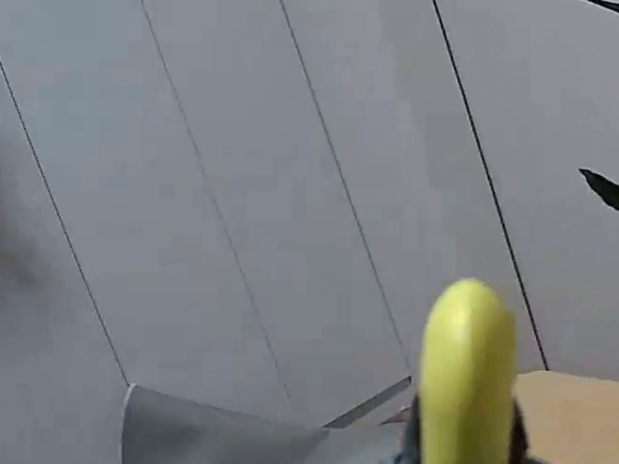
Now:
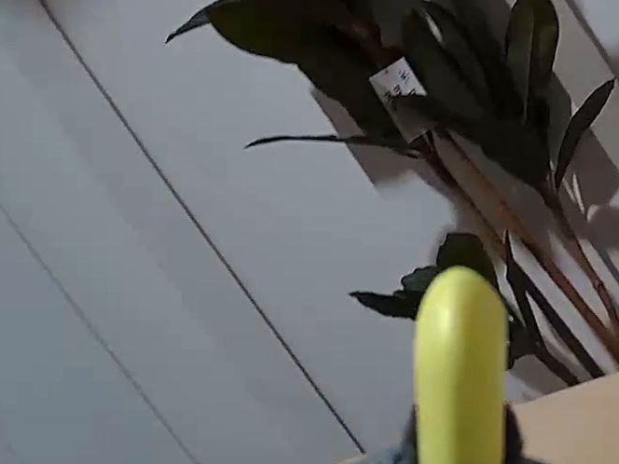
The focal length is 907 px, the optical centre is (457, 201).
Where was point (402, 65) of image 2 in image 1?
out of view
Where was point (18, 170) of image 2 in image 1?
out of view
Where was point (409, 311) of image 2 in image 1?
out of view
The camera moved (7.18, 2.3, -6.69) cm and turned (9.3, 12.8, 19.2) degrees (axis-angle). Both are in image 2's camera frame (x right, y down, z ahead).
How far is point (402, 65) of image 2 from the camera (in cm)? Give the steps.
Same point in image 1: out of view, so can't triangulate
Depth ≈ 152.6 cm
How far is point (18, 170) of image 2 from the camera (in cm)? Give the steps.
Same point in image 1: out of view, so can't triangulate
Depth ≈ 241.8 cm
